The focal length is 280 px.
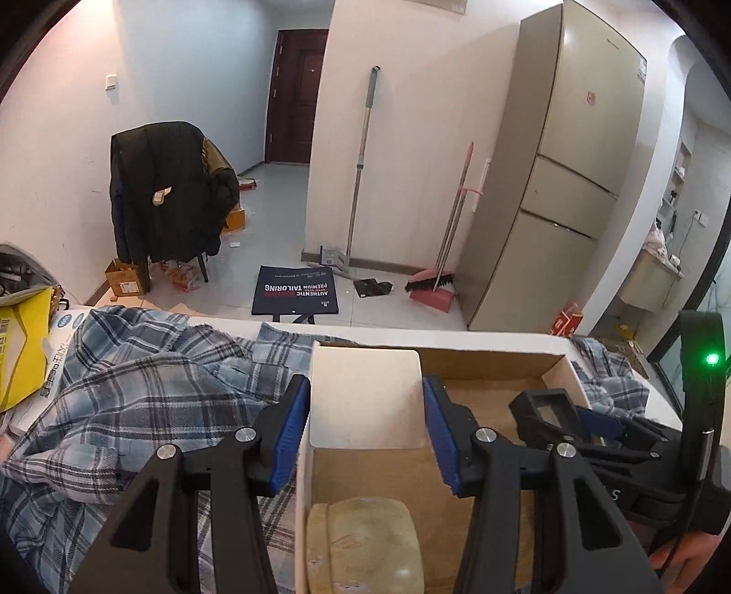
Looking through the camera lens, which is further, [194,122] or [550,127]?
[194,122]

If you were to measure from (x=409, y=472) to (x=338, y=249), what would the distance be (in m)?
1.55

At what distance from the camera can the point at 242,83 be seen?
2.20 meters

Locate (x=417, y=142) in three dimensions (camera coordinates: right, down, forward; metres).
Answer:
(0.263, -0.844, 1.232)

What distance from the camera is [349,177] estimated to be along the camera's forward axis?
1.37m

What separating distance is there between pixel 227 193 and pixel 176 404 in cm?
114.2

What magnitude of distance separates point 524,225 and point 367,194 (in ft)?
2.71

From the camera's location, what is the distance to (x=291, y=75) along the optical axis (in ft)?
9.11

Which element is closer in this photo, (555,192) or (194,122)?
(555,192)

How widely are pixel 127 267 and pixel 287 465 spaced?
166.4 cm

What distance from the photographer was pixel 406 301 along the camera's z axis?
155.1 centimetres

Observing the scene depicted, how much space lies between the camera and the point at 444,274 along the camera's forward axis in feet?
5.43

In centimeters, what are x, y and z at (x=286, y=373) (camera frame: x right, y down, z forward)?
(-6.5, 5.3, 22.1)

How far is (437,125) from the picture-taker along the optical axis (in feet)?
3.83

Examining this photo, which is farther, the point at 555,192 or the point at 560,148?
the point at 555,192

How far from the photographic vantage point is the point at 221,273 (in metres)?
1.50

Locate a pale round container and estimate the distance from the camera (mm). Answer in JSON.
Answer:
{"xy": [363, 544], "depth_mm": 84}

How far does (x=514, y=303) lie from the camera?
1269 millimetres
